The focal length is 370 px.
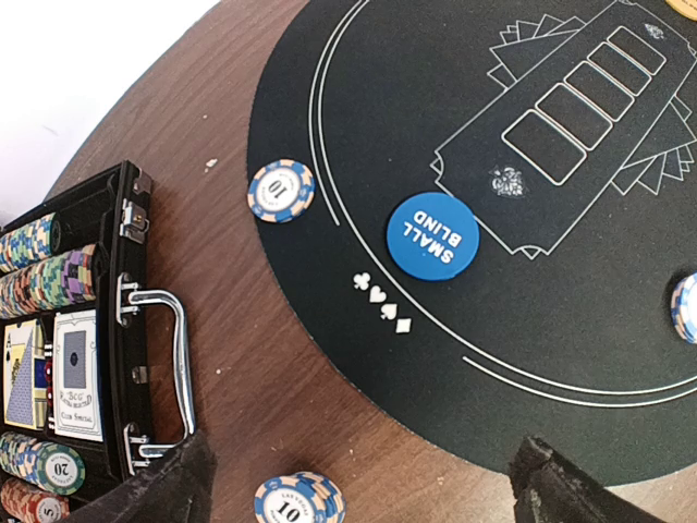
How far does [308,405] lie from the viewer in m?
0.19

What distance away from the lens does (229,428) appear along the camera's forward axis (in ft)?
0.64

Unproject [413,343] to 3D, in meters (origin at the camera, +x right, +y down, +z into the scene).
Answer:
(0.028, 0.036, 0.183)

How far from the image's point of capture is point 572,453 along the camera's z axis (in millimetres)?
152

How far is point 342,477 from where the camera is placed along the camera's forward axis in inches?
6.93

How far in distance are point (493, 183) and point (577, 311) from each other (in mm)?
83

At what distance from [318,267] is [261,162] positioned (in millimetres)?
83

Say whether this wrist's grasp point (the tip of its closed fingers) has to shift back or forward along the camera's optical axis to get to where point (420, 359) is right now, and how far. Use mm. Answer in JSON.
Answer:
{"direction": "forward", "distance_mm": 87}

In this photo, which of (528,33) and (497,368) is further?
(528,33)

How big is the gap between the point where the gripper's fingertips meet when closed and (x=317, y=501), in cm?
9.0

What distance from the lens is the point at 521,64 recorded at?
0.671 feet

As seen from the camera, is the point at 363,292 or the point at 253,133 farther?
the point at 253,133

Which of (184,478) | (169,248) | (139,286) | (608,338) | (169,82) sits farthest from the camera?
(169,82)

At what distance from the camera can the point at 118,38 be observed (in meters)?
0.25

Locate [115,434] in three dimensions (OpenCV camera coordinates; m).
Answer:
(-0.145, 0.097, 0.173)

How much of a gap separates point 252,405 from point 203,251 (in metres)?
0.10

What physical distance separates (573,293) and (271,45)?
0.926 ft

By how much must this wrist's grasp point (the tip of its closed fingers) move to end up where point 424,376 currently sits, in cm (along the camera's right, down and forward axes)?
(3.2, -0.1, 8.5)

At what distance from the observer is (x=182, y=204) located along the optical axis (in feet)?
0.77

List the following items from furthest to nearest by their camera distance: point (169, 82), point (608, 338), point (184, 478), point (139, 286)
point (169, 82)
point (139, 286)
point (608, 338)
point (184, 478)

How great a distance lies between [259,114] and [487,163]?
157 mm

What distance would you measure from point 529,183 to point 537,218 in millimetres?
21

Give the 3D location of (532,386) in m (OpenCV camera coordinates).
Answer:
(0.087, 0.057, 0.165)

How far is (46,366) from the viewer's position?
0.698 feet

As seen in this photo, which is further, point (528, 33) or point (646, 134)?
point (528, 33)

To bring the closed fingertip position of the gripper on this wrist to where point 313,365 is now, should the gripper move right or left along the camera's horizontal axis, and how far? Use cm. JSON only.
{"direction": "left", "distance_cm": 2.6}

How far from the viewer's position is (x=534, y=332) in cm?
17.0
